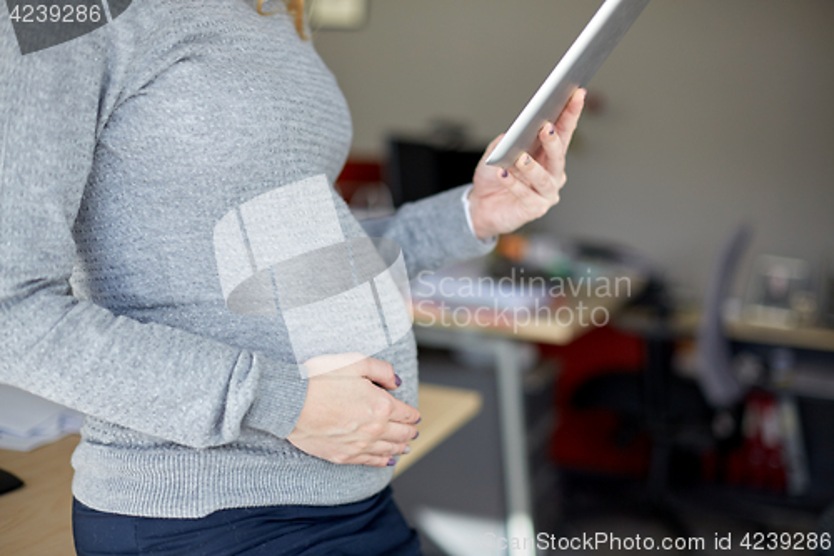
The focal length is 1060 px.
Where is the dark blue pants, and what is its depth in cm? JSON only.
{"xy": [252, 531], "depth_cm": 108.8}
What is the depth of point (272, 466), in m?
1.099
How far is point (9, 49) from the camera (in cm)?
95.7
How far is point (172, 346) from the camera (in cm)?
101.3
